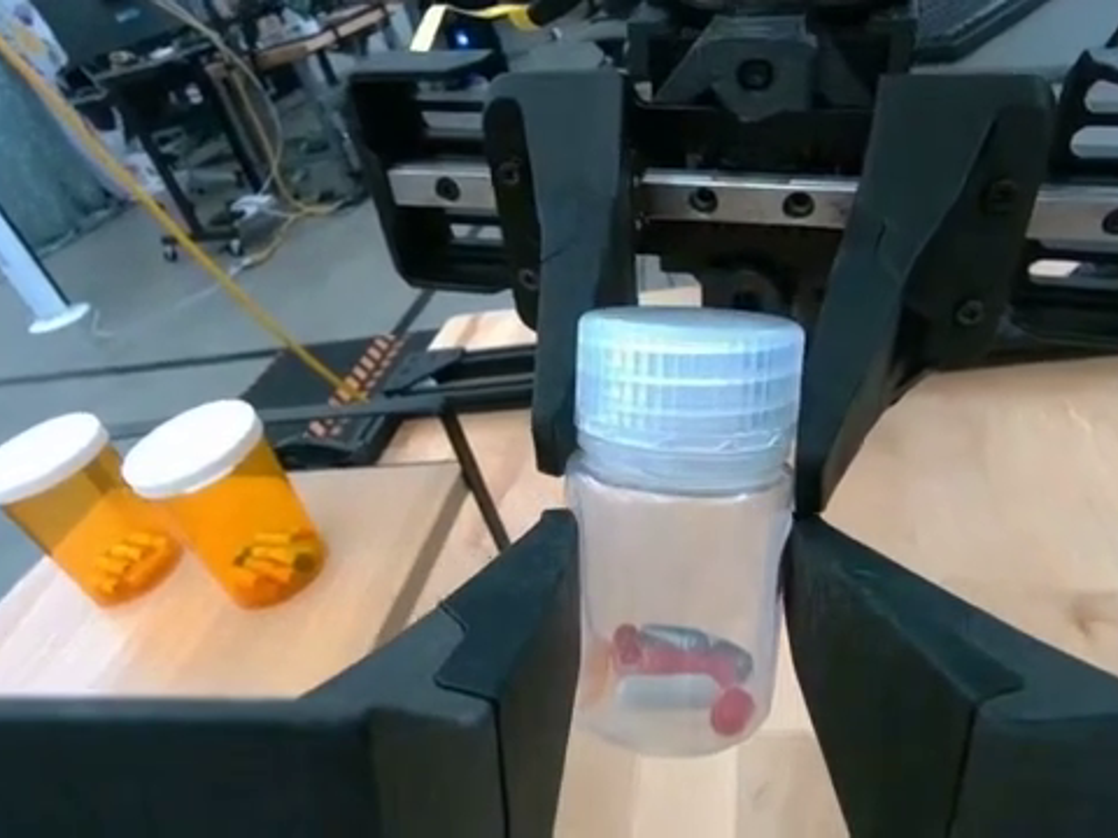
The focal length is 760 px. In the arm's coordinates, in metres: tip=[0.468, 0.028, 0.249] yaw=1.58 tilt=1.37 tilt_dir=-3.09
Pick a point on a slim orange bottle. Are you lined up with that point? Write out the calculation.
Slim orange bottle: pixel (201, 466)
Going straight down, the gripper lands at: (679, 557)
Error right in the picture ≈ -0.153 m
Error up in the picture ≈ 0.115 m
Picture right, in the arm's axes = (cos(yaw), sin(yaw)) = (cos(1.58), sin(1.58)) = (-0.009, 1.000)
Picture up, in the arm's axes = (-sin(yaw), cos(yaw)) = (-1.000, -0.009)
Move = error right × picture right + error up × picture up = -0.153 × (-0.009, 1.000) + 0.115 × (-1.000, -0.009) = (-0.114, -0.154) m
New position = tip + move = (0.468, 0.028) + (-0.114, -0.154) = (0.354, -0.126) m
Length of the move = √((-0.114)² + (-0.154)²) = 0.192 m
Lined up (within 0.02 m)? 0.192 ≥ 0.02, so no
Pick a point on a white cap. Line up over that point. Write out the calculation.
White cap: pixel (26, 466)
Going straight down, the gripper lands at: (679, 557)
Error right in the picture ≈ -0.232 m
Error up in the picture ≈ 0.136 m
Picture right, in the arm's axes = (cos(yaw), sin(yaw)) = (cos(1.58), sin(1.58)) = (-0.009, 1.000)
Picture up, in the arm's axes = (-sin(yaw), cos(yaw)) = (-1.000, -0.009)
Move = error right × picture right + error up × picture up = -0.232 × (-0.009, 1.000) + 0.136 × (-1.000, -0.009) = (-0.134, -0.233) m
New position = tip + move = (0.468, 0.028) + (-0.134, -0.233) = (0.334, -0.205) m
Length of the move = √((-0.134)² + (-0.233)²) = 0.269 m
Lined up before moving (within 0.02 m)? 0.269 ≥ 0.02, so no
